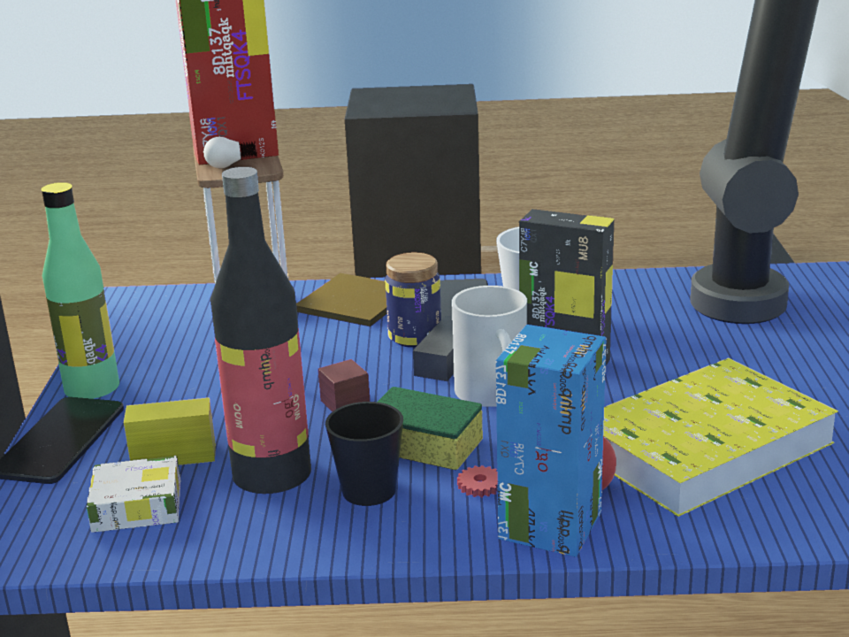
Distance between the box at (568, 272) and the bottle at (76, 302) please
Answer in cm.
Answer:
~52 cm
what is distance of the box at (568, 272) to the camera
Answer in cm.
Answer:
~127 cm
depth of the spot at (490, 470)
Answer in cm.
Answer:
~113 cm
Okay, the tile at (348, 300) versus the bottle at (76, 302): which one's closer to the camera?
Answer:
the bottle
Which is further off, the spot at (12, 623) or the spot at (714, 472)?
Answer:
the spot at (12, 623)
